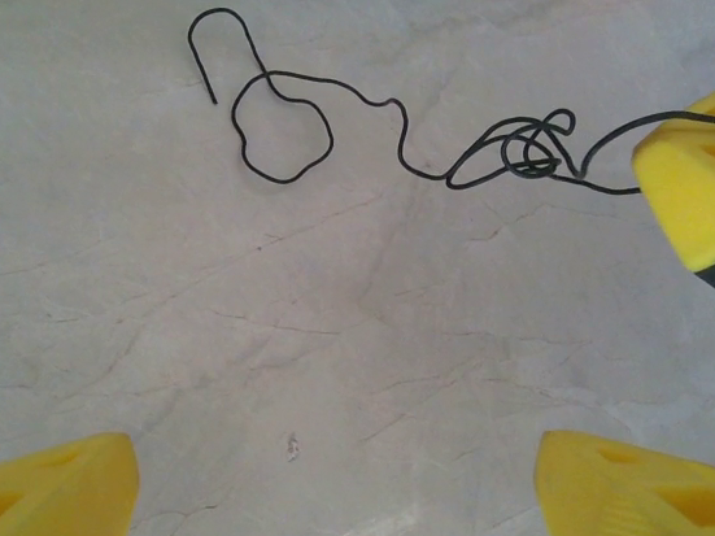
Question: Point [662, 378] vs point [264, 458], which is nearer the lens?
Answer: point [264, 458]

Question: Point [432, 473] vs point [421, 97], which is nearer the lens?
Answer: point [432, 473]

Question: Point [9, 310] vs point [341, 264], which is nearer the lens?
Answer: point [9, 310]

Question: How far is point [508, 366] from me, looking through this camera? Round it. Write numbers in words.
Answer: eleven inches

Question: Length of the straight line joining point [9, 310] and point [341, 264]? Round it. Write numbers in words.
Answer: five inches

